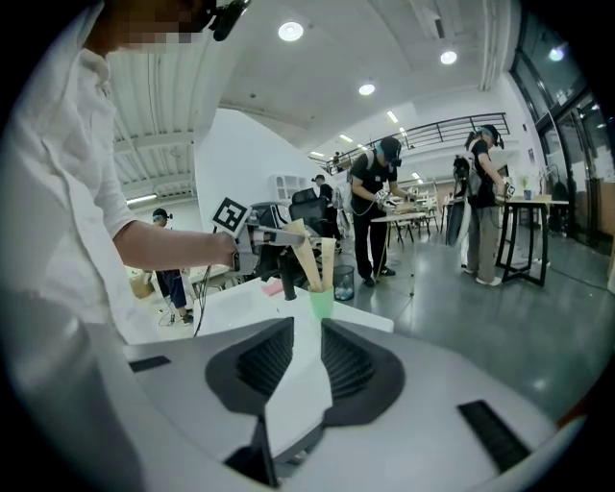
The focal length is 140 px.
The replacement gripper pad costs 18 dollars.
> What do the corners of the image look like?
The corners are dark because the fisheye view is rounded.
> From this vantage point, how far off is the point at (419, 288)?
113.8 cm
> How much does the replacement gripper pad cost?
The replacement gripper pad costs 18 dollars.
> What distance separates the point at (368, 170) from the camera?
123.8 cm
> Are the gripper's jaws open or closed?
The gripper's jaws are open, with a gap between them.
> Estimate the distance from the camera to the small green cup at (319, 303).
34.9 cm
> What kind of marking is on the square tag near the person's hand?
It has a black and white blocky pattern, like a fiducial marker.
